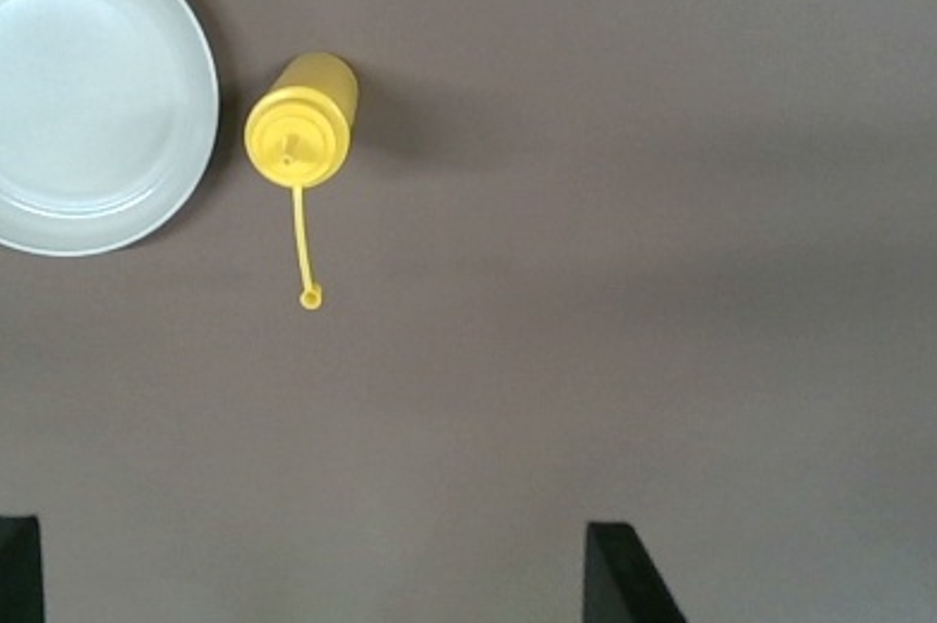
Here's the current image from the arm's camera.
the yellow squeeze bottle sideways correction:
left 1 inch
gripper advance to level with the yellow squeeze bottle:
10 inches
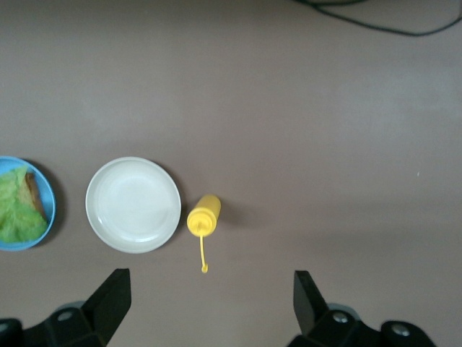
gripper advance to level with the yellow squeeze bottle:
11 inches
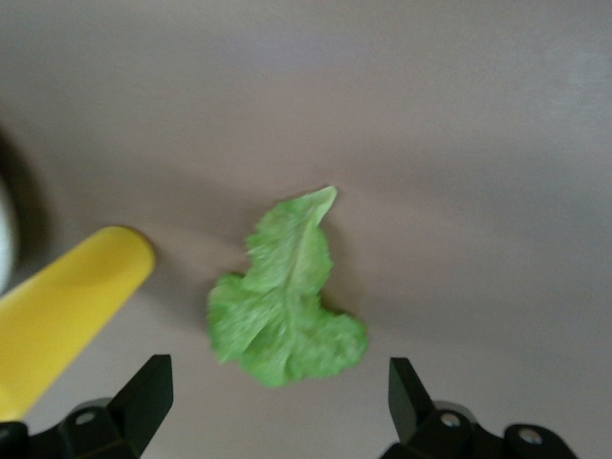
gripper advance to level with the yellow squeeze bottle:
1 inch
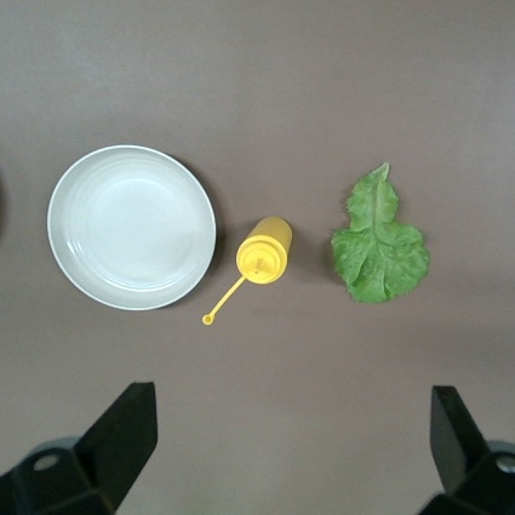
gripper advance to level with the yellow squeeze bottle:
11 inches
